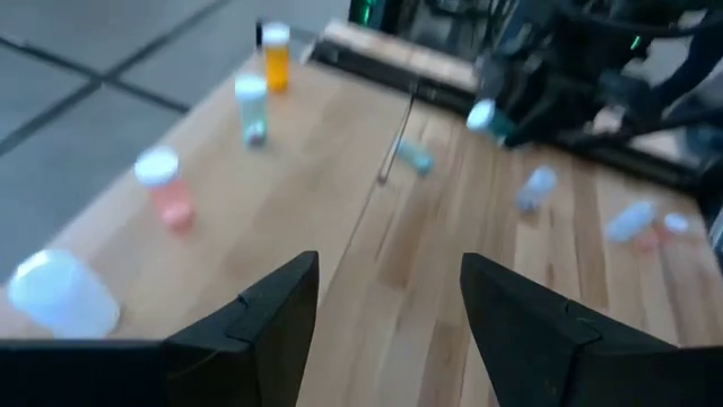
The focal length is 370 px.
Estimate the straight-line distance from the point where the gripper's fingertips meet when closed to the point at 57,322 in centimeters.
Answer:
20.2

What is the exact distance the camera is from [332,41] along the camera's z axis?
0.734 m

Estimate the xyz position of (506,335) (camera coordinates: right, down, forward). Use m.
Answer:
(0.032, 0.029, 0.082)

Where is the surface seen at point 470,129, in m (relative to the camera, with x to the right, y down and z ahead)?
(0.192, -0.138, 0.656)

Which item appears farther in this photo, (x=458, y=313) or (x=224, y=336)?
(x=458, y=313)

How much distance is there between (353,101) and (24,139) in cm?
178.0

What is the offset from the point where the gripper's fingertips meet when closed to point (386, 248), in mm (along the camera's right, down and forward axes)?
(20, 35, 365)

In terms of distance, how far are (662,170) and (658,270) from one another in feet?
0.741

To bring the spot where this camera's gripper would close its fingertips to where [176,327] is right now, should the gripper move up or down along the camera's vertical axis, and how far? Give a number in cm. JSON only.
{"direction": "down", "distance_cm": 5.9}

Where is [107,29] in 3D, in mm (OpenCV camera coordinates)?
(-1459, -1006, 2062)

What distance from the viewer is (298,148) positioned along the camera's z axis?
35.1 cm

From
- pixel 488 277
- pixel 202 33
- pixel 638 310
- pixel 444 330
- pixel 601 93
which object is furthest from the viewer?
pixel 202 33

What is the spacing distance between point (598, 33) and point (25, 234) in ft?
5.521

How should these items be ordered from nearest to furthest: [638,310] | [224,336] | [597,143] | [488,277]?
[224,336]
[488,277]
[638,310]
[597,143]

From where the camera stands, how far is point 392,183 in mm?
545

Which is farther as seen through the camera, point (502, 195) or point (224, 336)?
point (502, 195)

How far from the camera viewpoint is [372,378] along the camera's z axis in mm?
374

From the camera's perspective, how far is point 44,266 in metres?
0.189

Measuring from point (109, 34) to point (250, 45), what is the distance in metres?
0.769

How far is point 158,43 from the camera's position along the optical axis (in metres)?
2.070

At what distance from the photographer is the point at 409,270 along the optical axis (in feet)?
1.507

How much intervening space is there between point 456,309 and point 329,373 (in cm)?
16.8

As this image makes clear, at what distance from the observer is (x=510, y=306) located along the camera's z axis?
80 millimetres

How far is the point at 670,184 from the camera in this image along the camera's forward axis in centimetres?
63.8

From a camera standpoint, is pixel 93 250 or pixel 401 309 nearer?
pixel 93 250

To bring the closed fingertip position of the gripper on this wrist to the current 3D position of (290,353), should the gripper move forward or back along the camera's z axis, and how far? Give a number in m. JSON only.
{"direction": "back", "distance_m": 0.033}

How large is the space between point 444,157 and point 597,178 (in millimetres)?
277
